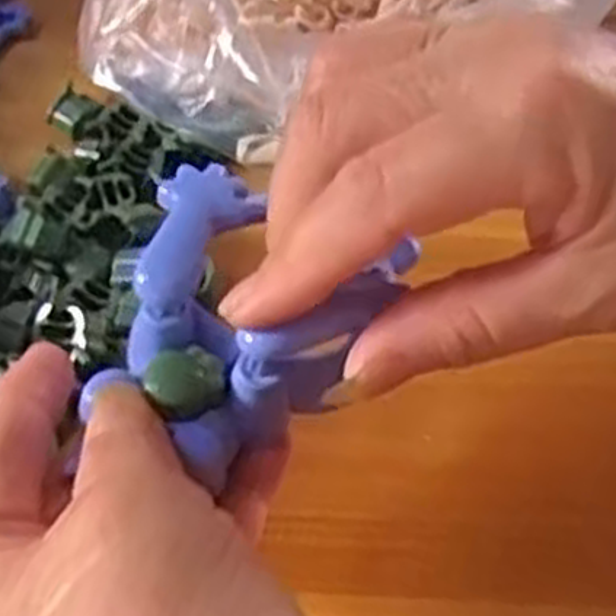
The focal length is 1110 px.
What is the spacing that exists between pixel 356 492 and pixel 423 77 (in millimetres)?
124

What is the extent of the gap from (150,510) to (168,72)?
0.23 m

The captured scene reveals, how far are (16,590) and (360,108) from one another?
0.11m

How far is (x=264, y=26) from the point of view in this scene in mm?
383

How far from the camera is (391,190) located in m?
0.21

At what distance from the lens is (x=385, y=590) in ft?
0.92

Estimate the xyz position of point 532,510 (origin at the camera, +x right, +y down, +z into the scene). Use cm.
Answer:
(5.9, 5.3, 29.3)

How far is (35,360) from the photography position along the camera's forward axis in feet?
0.85

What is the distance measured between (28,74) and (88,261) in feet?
0.40

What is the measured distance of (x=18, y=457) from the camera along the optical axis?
233mm

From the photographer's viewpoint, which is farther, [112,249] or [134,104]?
[134,104]

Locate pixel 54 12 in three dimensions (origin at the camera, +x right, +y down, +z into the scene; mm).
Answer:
(-104, -121, 450)

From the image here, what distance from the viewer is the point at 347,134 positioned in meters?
0.22

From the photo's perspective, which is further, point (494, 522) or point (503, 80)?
point (494, 522)

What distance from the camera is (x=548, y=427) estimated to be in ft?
1.01

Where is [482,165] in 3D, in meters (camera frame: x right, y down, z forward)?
(0.032, -0.026, 0.203)

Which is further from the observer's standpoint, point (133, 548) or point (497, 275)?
point (497, 275)

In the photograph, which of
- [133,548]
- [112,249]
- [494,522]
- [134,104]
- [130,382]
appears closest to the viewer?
[133,548]

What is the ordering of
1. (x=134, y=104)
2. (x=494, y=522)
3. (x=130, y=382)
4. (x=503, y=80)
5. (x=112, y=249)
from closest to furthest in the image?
(x=503, y=80) < (x=130, y=382) < (x=494, y=522) < (x=112, y=249) < (x=134, y=104)

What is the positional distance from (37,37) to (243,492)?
0.26m

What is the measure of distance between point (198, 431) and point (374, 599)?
2.74 inches

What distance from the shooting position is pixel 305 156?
226 millimetres

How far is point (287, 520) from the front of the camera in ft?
0.96
